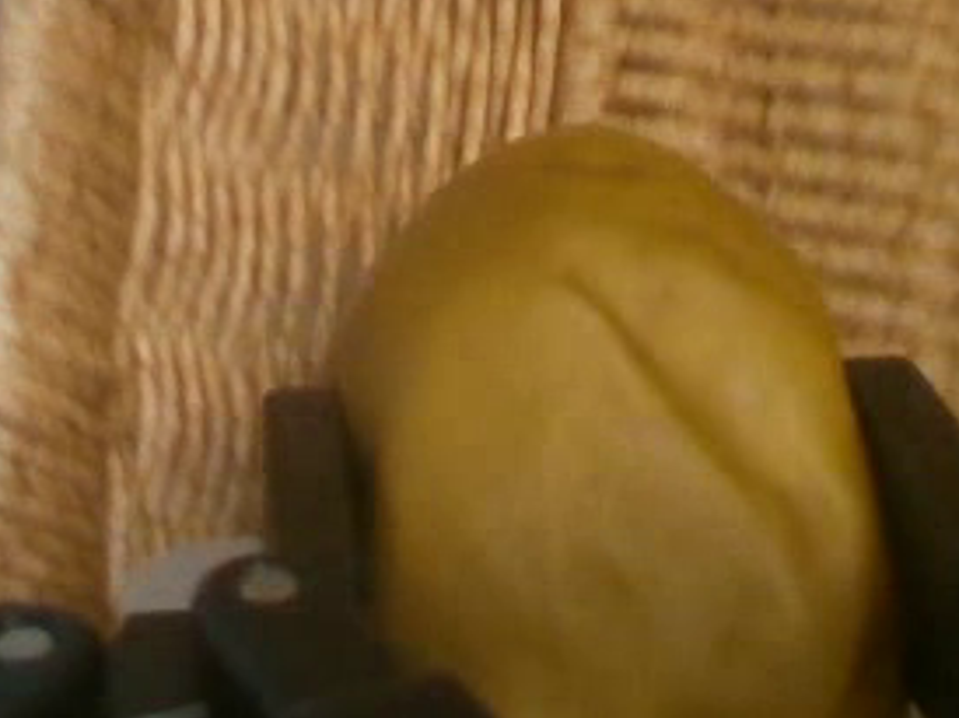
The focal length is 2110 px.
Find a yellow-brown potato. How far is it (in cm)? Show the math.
Position in the image: (593, 373)
Endpoints: (377, 528), (859, 443)
Apparent size = √((859 − 377)² + (528 − 443)²) = 489 px
Physical size ≈ 3.8 cm
Depth = focal length × physical size / apparent size = 2110 × 3.8 / 489 = 16.4 cm
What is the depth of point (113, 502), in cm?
22.6
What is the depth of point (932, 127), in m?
0.25
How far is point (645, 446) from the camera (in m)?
0.16
